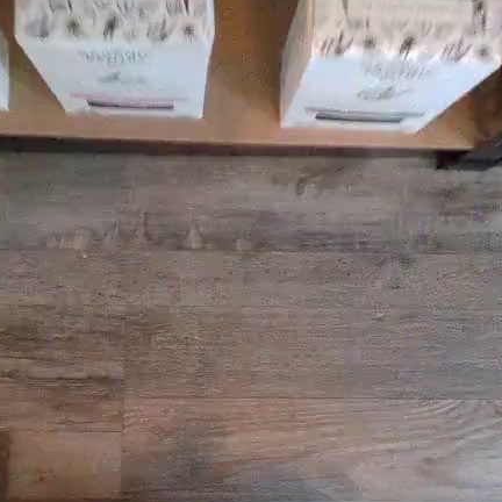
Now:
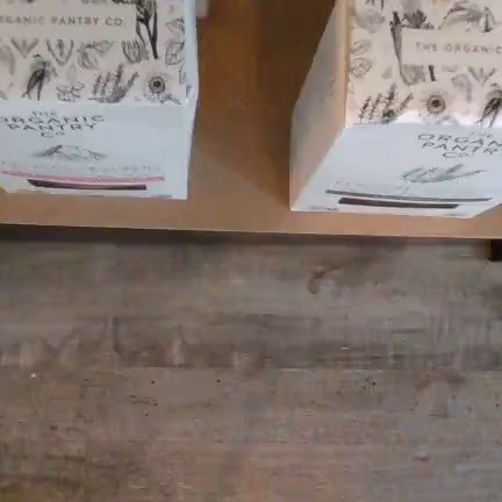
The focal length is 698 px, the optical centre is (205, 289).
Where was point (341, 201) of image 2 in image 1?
[316, 117]
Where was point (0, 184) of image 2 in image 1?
[64, 105]
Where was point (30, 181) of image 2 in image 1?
[89, 102]
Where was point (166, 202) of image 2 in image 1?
[186, 120]
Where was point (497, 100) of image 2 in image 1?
[410, 40]
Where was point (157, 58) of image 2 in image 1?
[188, 12]
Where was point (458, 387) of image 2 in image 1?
[407, 266]
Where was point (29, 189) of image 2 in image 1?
[85, 109]
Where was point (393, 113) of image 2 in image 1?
[342, 50]
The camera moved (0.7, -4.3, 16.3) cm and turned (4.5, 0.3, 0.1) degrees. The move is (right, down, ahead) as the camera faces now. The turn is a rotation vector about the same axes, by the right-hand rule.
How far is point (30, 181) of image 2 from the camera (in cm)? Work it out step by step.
Same point in image 1: (89, 102)
Lens distortion: small
With the camera's turn undone = (89, 102) rotated by (-4.5, -0.3, -0.1) degrees = (87, 160)
Disparity in x = 87 - 30 = 57 px
Pixels from centre = 87 - 205 = -118 px
Depth = (focal length * move right - pixels from centre * move ahead) / disparity = (698 * 0.7 - (-118) * 16.3) / 57 = (488.6 - (-1923.4)) / 57 = 2412 / 57 = 42.3 cm
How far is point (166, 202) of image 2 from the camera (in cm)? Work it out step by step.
Same point in image 1: (186, 120)
Lens distortion: small
With the camera's turn undone = (186, 120) rotated by (-4.5, -0.3, -0.1) degrees = (182, 177)
Disparity in y = 177 - 202 = -25 px
Pixels from centre = 177 - 289 = -112 px
Depth = (focal length * move down - pixels from centre * move ahead) / disparity = (698 * (-4.3) - (-112) * 16.3) / (-25) = (-3001.4 - (-1825.6)) / (-25) = -1175.8 / (-25) = 47.0 cm
